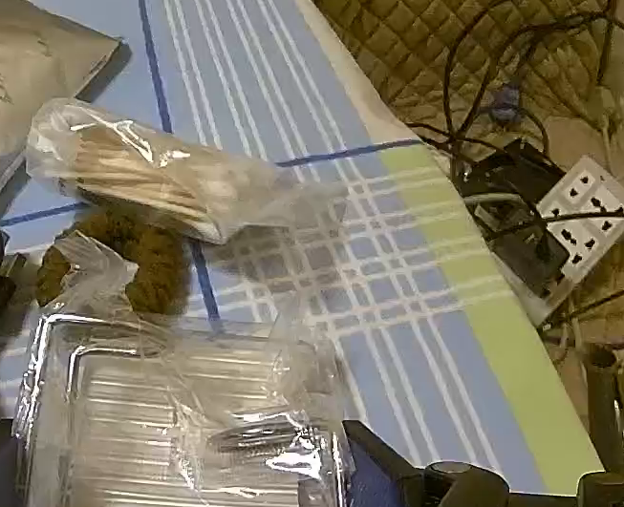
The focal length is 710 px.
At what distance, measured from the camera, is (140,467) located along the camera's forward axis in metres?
0.123

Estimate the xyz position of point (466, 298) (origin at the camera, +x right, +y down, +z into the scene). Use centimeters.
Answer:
(4.8, 1.4, 21.8)

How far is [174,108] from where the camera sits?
27.6 cm

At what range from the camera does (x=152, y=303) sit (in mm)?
202

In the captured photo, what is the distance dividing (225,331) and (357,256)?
92 millimetres

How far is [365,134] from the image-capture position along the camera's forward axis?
269 millimetres

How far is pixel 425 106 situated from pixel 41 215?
0.559 metres

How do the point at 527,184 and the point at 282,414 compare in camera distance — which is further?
the point at 527,184

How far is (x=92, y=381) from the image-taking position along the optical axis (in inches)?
5.08

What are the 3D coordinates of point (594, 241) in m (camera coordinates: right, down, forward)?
(0.245, -0.011, 0.582)

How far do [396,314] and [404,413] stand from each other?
0.033 meters

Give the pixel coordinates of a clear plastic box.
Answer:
(183,463)

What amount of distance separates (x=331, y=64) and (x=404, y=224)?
3.74 inches

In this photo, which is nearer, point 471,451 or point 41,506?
point 41,506

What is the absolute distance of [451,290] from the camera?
0.220m

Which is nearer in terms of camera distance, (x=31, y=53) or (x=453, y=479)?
(x=453, y=479)

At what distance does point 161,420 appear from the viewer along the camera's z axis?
0.422 feet

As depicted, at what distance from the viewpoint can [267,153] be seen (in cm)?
26.0
